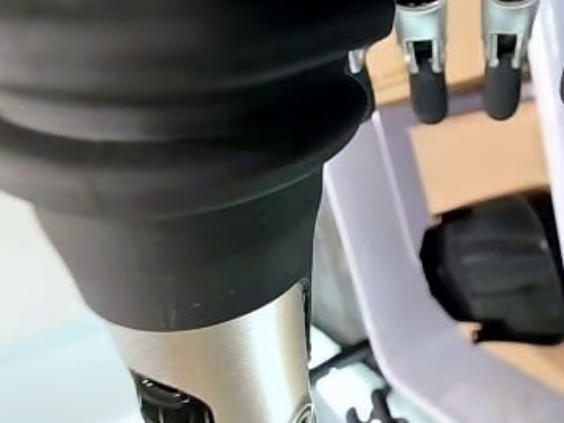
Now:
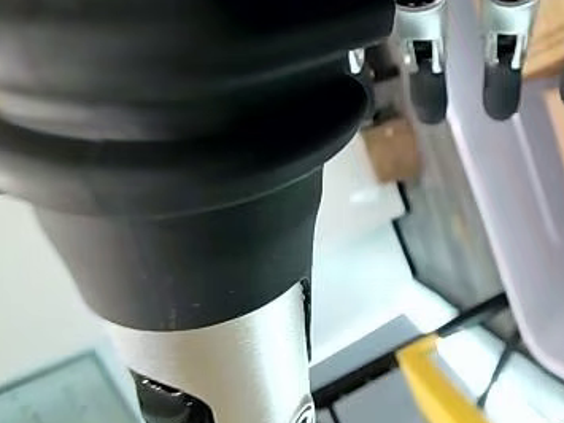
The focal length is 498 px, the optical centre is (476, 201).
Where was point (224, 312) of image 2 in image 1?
on the gripper
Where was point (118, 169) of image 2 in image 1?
on the gripper
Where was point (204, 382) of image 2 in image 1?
on the gripper
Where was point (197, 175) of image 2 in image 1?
on the gripper
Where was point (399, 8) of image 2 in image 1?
on the gripper
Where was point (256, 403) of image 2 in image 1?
on the gripper
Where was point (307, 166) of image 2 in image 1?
on the gripper
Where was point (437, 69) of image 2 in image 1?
on the gripper
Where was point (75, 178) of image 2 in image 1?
on the gripper
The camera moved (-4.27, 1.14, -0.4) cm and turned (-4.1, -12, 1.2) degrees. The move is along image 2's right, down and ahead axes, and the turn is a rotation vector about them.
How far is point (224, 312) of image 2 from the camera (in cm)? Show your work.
Match in image 1: it moves with the camera, so can't triangulate
Depth ≈ 7.5 cm
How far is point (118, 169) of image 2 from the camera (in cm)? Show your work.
Match in image 1: it moves with the camera, so can't triangulate
Depth ≈ 5.5 cm
